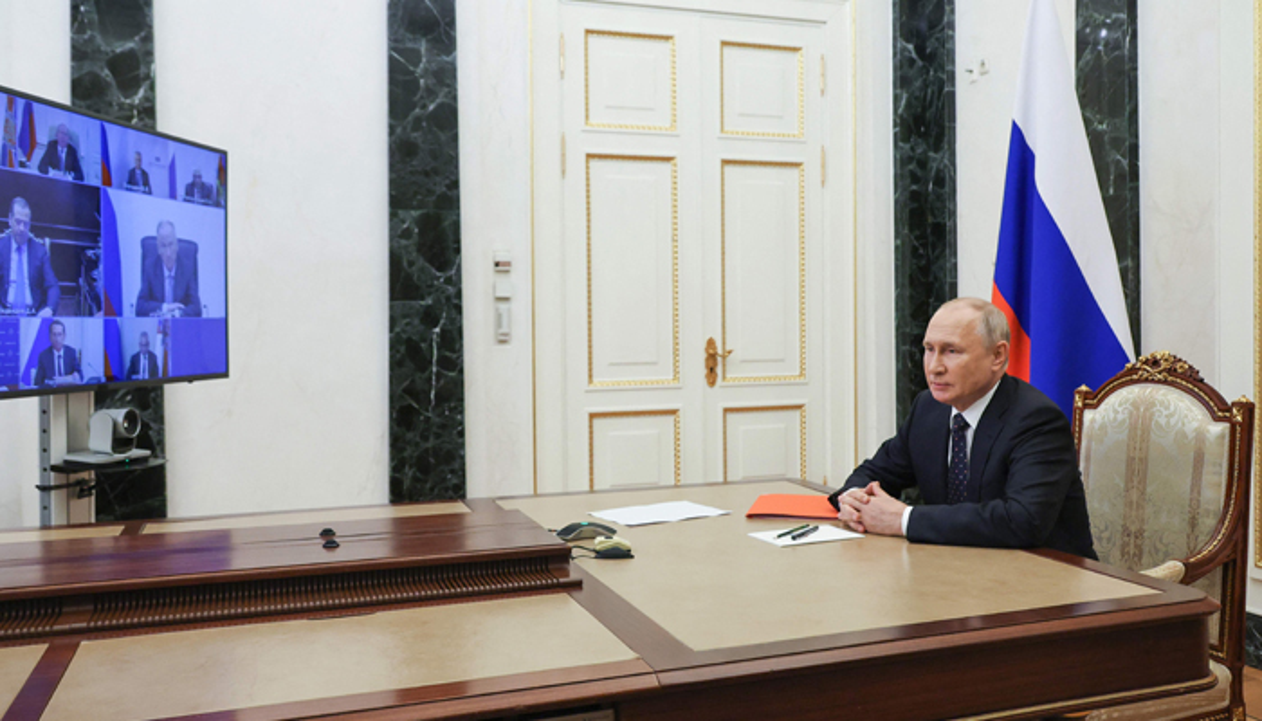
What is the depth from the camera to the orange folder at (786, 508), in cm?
233.8
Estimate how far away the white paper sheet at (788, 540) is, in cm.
207.1
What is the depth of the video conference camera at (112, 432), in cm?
302.7
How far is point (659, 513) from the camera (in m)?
2.337
